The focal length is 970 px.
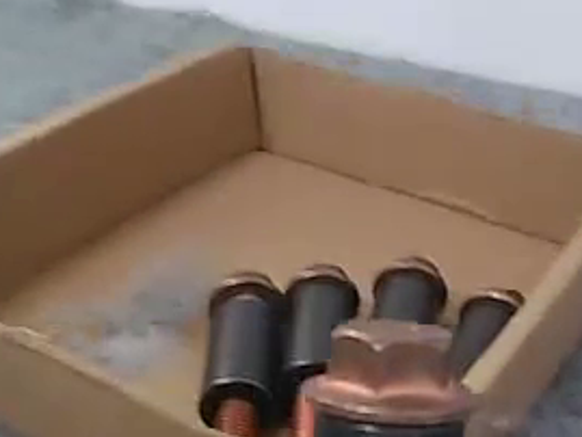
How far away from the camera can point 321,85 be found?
32.2 centimetres

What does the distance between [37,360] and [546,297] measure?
4.26 inches

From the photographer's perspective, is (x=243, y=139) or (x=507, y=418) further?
(x=243, y=139)

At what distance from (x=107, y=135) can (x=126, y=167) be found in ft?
0.044

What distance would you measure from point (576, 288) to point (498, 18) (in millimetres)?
195

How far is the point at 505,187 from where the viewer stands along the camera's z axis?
0.974ft

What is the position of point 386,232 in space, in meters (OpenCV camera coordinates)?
(0.029, 0.004, 0.302)

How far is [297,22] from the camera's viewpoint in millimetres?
444

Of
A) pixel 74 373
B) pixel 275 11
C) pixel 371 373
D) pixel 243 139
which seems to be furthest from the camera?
pixel 275 11

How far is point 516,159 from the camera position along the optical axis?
290 millimetres

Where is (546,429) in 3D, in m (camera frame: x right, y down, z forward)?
(0.061, 0.051, 0.226)

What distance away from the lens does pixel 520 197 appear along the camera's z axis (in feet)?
0.967

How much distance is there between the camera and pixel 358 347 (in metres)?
0.114

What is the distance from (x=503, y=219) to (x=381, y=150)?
4.6cm

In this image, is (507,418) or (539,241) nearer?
(507,418)

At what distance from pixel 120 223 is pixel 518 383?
0.469 ft

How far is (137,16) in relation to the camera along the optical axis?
46.4 cm

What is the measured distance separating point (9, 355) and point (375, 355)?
0.121 m

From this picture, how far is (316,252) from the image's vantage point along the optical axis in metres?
0.294

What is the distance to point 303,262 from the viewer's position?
290 mm

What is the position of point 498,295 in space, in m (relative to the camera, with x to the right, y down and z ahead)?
(0.052, 0.019, 0.242)

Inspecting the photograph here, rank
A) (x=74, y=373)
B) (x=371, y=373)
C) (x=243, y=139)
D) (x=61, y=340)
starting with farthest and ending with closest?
(x=243, y=139), (x=61, y=340), (x=74, y=373), (x=371, y=373)

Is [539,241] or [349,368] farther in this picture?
[539,241]
